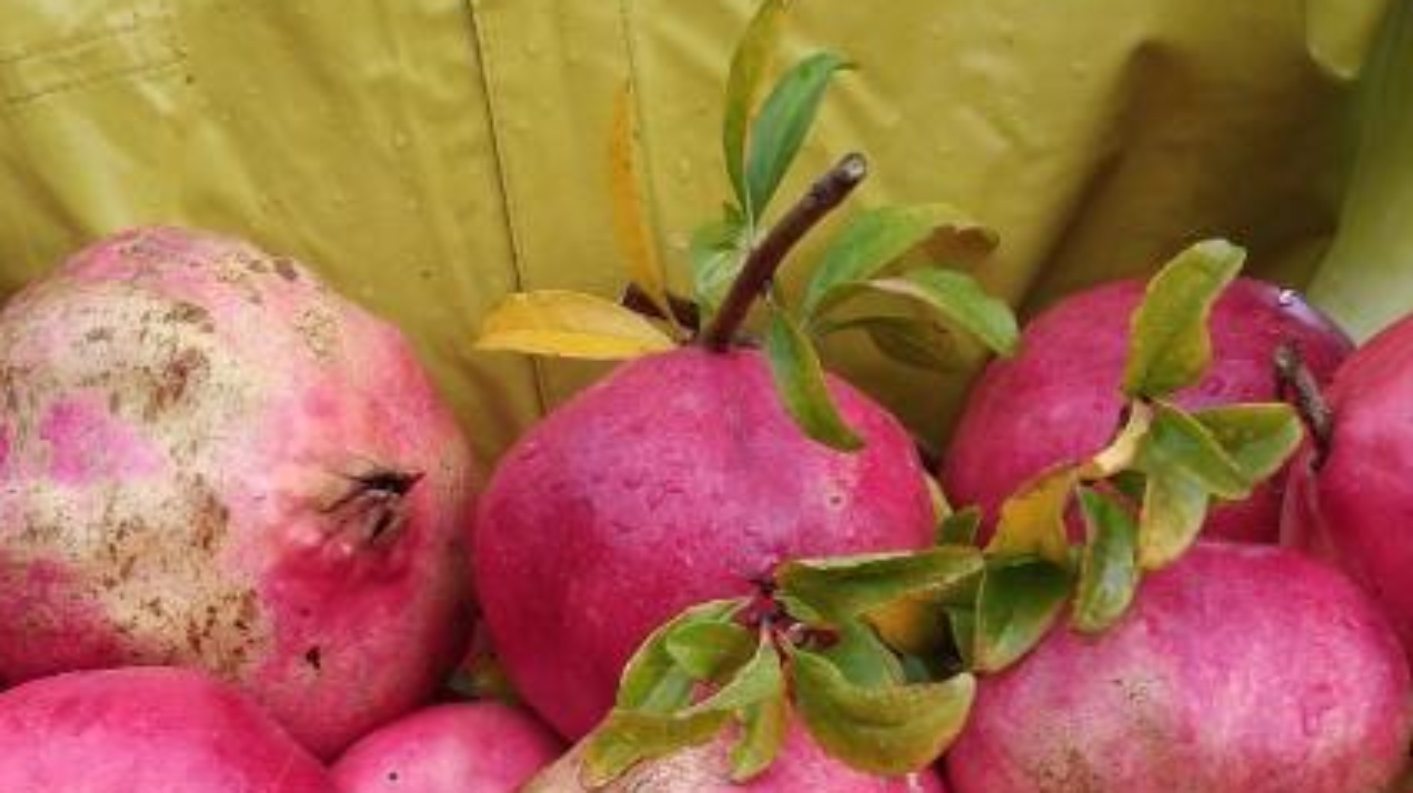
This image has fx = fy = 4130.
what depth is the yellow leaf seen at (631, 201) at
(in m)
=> 0.739 meters
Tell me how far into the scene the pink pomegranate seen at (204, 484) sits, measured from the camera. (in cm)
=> 72.1 centimeters
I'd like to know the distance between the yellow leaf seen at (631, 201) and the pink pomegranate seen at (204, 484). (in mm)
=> 93 millimeters
